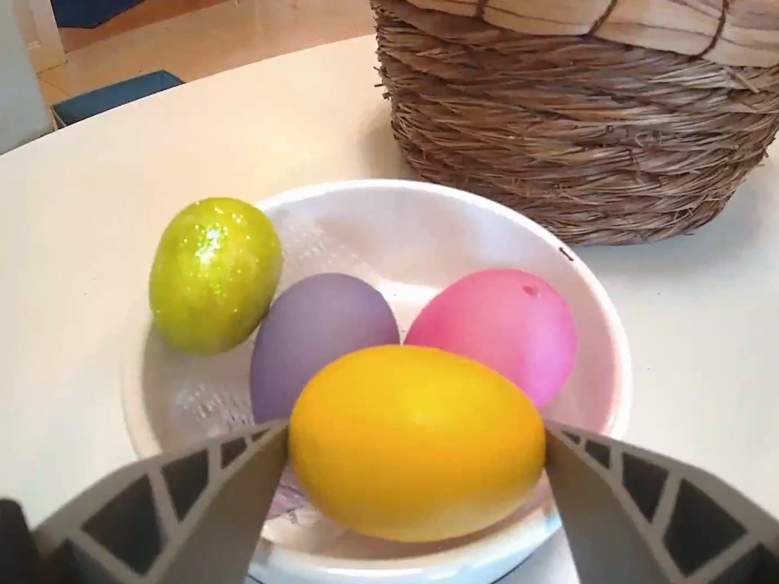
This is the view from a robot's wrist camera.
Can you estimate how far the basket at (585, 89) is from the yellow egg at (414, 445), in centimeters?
15.8 centimeters.

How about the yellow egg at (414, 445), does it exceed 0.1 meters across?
No.

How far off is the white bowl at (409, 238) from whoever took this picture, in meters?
0.208 meters.

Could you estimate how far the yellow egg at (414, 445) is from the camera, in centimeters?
10.2 centimeters.

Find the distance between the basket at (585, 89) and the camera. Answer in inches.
8.0 inches.

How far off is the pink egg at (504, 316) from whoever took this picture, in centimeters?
14.0 centimeters.

